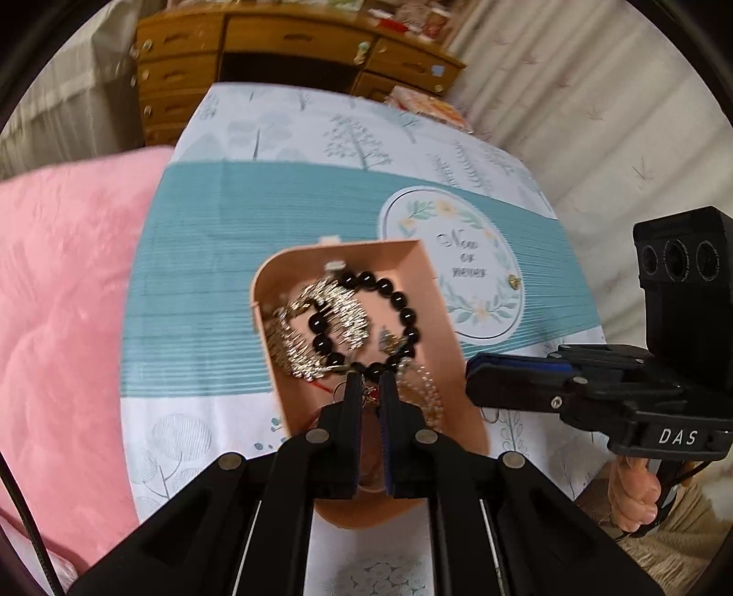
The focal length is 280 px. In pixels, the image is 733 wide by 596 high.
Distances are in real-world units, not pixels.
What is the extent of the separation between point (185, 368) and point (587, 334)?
1.739ft

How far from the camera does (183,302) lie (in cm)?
17.9

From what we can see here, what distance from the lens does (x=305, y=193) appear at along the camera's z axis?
10.07 inches

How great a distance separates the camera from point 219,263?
0.657 feet

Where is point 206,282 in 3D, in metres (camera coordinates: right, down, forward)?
(-0.121, -0.022, 0.191)

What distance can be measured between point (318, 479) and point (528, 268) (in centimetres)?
38.9

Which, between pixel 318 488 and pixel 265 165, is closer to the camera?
pixel 318 488

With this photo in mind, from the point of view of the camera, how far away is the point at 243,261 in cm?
20.8

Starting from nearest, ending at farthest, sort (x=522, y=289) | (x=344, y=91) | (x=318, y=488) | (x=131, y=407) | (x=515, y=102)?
(x=318, y=488)
(x=131, y=407)
(x=522, y=289)
(x=515, y=102)
(x=344, y=91)

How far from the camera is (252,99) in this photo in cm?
29.3

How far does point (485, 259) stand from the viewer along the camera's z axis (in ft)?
1.030

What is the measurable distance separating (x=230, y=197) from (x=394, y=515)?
0.281 m

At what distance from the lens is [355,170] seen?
0.964 ft

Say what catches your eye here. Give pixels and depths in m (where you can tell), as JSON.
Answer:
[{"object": "small red charm", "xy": [374, 393]}, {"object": "tree-print bedspread", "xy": [206, 257], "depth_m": 0.198}, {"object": "pink jewelry box", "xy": [415, 257], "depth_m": 0.219}, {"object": "pearl strand", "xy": [429, 390]}, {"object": "black bead bracelet", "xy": [403, 312]}]

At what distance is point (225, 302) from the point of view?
0.191 metres

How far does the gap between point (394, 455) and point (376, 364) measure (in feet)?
0.417

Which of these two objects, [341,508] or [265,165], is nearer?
[341,508]

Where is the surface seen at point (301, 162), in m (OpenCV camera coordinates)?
(-0.069, -0.162, 0.271)
